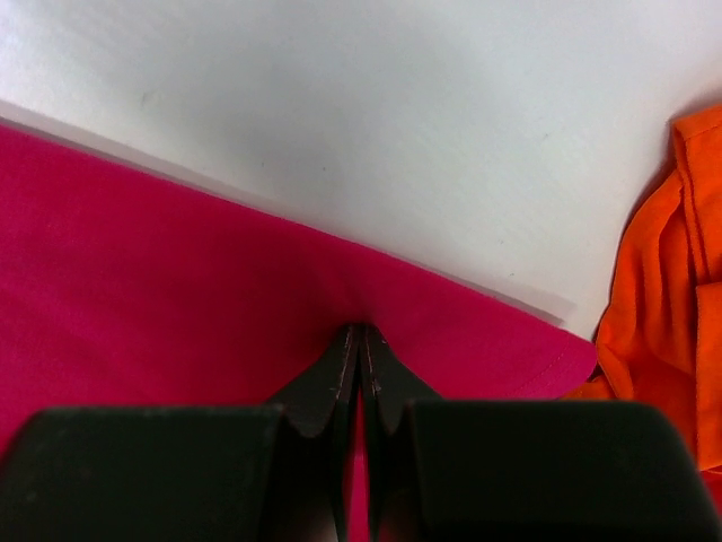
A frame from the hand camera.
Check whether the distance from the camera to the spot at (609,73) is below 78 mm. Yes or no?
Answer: No
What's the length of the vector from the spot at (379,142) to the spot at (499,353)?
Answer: The distance is about 100 mm.
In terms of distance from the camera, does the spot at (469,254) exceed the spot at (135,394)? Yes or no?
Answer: Yes
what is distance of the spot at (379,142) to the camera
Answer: Approximately 123 mm.
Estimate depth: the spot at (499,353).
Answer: Depth: 176 mm.
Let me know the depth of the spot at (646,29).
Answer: Its depth is about 143 mm.
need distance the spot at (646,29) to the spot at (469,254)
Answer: Roughly 92 mm in a straight line.
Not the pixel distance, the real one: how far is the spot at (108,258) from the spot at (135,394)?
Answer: Around 43 mm.
